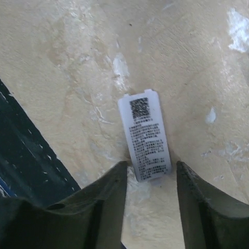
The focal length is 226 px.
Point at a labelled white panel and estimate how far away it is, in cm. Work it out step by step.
Pixel: (145, 135)
Opposite edges: (126, 140), (165, 130)
Apparent size = sqrt((165 - 126)^2 + (140 - 130)^2) = 40 px
Real size: about 2.6 cm
Distance from the camera = focal length * real size / apparent size = 226 * 2.6 / 40 = 14.7 cm
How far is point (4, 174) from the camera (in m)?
0.174
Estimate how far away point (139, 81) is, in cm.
13.2
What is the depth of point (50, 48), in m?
0.130
